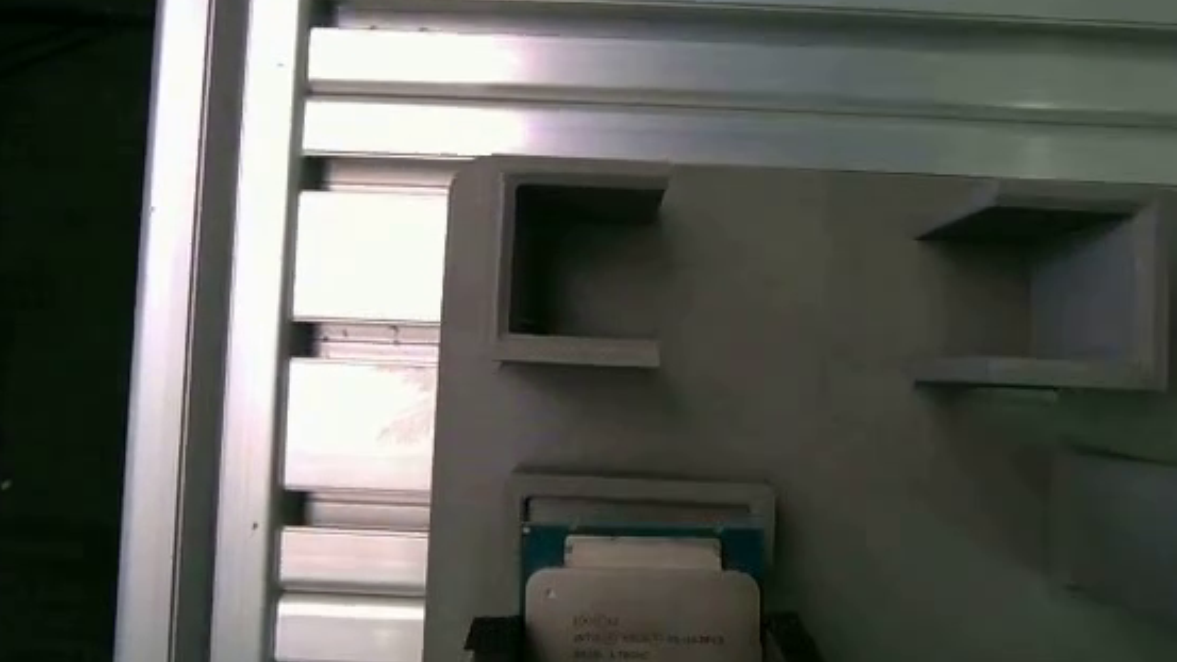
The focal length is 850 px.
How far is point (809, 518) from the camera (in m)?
0.191
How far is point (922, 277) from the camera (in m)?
0.194
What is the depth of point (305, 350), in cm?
20.5
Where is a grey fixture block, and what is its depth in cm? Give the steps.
Location: (1058, 267)
Edges: (953, 283), (1165, 289)
Span in pixels = sqrt((1165 - 953)^2 + (289 - 283)^2) = 212 px
Physical span ≈ 4.6 cm
Depth = focal length * physical span / span in pixels = 850 * 4.6 / 212 = 18.4 cm
